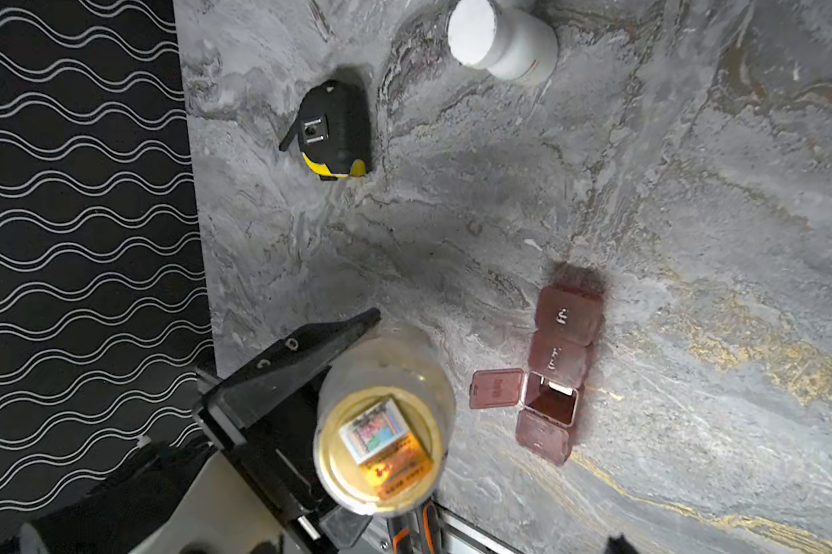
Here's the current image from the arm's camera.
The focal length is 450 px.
If the robot must push one through a tight opening, which is the safer choice, the white cap @ [471, 26] or the tape measure?
A: the white cap
B: the tape measure
Answer: A
Which way would a fan aimed from the white cap @ [471, 26] at the tape measure push the air, right or left as seen by the camera?
A: left
B: right
Answer: A
If the arm's fingers were set just wide enough for the tape measure, would they be too wide for the white cap @ [471, 26]?
A: no
B: yes
Answer: B
If the white cap @ [471, 26] stays put and the tape measure is nudged sideways toward it, is the tape measure nudged right or left?
A: right
B: left
Answer: A
Which direction should the white cap @ [471, 26] be pushed, toward the camera or away from the camera, so it ends up the same distance from the lens as the tape measure?
A: away from the camera
B: toward the camera
Answer: A
For a time-of-flight sensor at the lens, would the tape measure or the white cap @ [471, 26] return its echo later? Pick the tape measure or the white cap @ [471, 26].
A: the white cap
B: the tape measure
Answer: B
